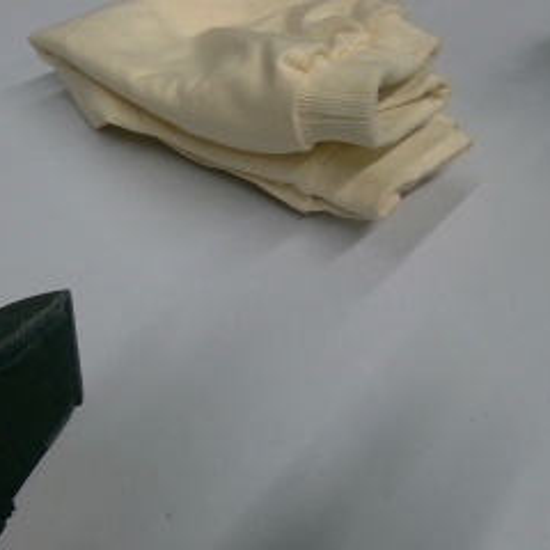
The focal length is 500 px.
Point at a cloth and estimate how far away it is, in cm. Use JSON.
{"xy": [285, 88], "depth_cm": 17.5}
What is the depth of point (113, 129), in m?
0.26
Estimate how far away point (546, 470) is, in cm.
15.8
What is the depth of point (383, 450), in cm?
15.9
